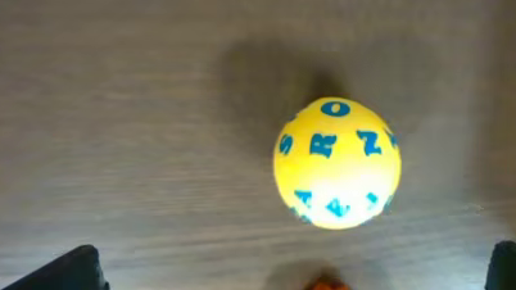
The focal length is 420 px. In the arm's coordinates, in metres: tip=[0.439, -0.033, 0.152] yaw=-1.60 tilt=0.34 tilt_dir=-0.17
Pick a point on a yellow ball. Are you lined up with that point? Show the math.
Yellow ball: at (338, 161)
Where the gripper would land: (288, 164)
Offset right in the picture ≈ 0.022 m
Offset up in the picture ≈ 0.003 m
Picture right, in the arm's axes = (cos(yaw), sin(yaw)) = (cos(-1.60), sin(-1.60)) = (-0.029, -1.000)
Picture up, in the arm's axes = (-sin(yaw), cos(yaw)) = (1.000, -0.029)
Move = offset right × picture right + offset up × picture up = 0.022 × (-0.029, -1.000) + 0.003 × (1.000, -0.029) = (0.002, -0.022) m
Goal = tip + move = (0.439, -0.033) + (0.002, -0.022) = (0.441, -0.055) m
Length of the move = √(0.002² + (-0.022)²) = 0.022 m
Lined up (within 0.02 m)? 0.022 ≥ 0.02, so no
